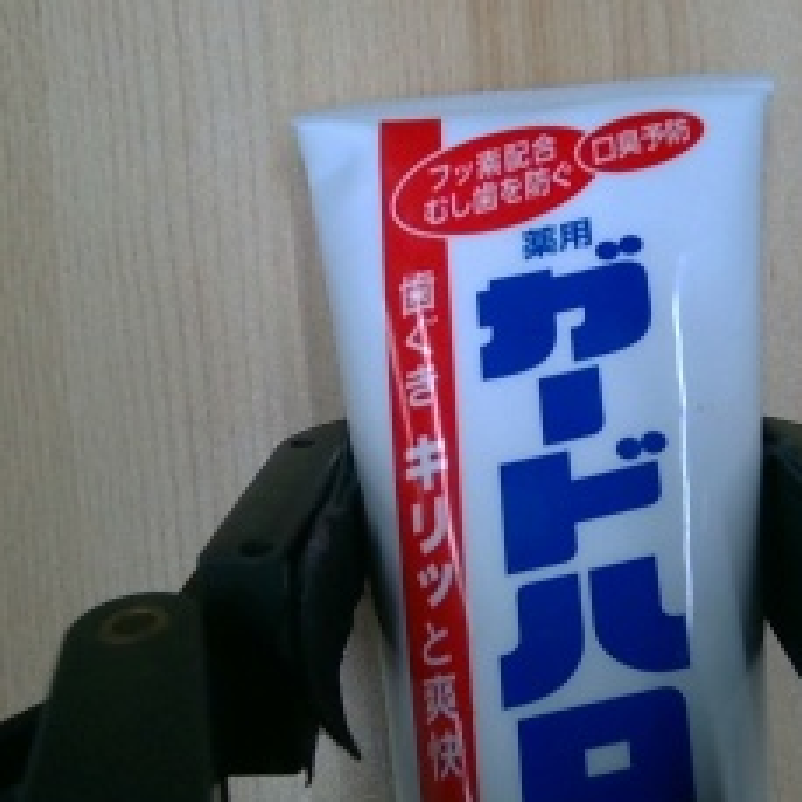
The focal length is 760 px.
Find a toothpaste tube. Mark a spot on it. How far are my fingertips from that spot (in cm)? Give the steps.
Where the fingertips would meet: pixel (549, 464), depth ~ 11.2 cm
Toothpaste tube: pixel (537, 218), depth ~ 8.7 cm
Forward = object depth - fingertip depth = 8.7 - 11.2 = -2.5 cm
Right of the fingertips ~ -0.3 cm
Down from the fingertips ~ -3.0 cm
Total distance = sqrt(forward**2 + right**2 + down**2) = sqrt((-2.5)**2 + (-0.3)**2 + (-3.0)**2) = 3.9 cm
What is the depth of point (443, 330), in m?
0.075
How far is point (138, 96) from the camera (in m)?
0.110
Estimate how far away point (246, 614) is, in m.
0.065
